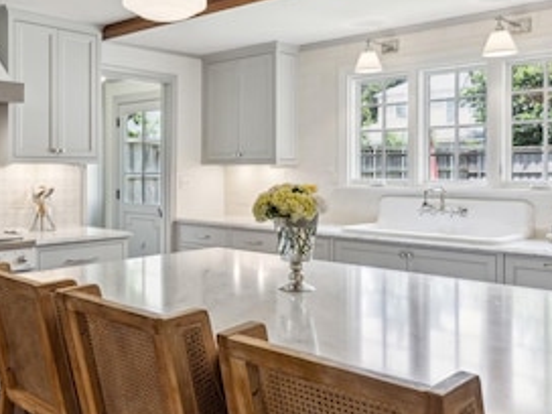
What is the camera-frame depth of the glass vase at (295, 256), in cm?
233.0
